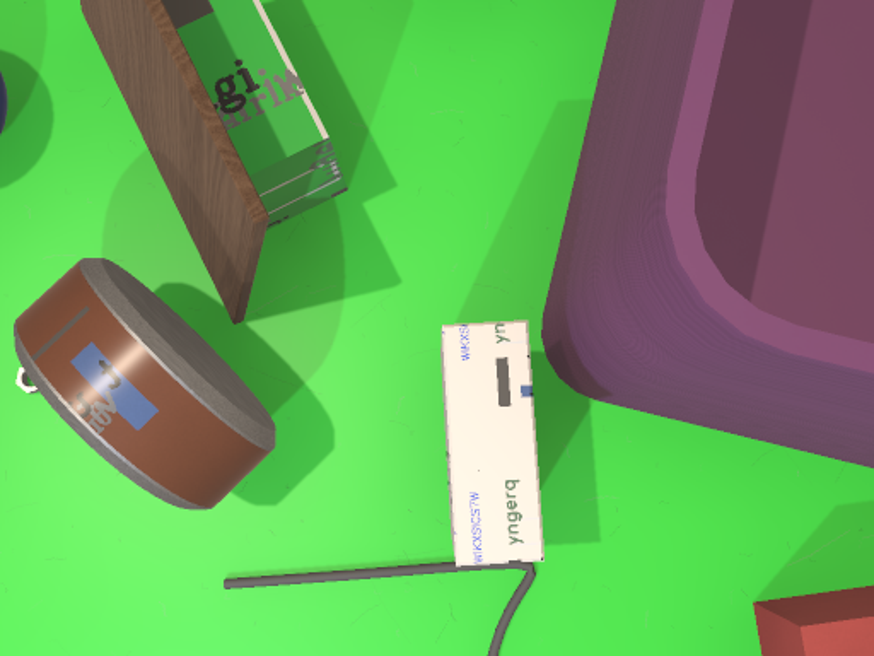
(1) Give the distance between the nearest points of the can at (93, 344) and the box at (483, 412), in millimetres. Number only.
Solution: 55
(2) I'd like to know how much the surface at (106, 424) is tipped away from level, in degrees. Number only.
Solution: 15
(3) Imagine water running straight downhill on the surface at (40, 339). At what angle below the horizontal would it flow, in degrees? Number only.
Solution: 32
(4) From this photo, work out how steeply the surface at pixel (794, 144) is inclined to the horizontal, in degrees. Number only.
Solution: 0
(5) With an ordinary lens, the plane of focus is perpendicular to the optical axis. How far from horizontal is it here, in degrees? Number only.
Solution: 7
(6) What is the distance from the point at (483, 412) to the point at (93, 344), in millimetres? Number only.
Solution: 110
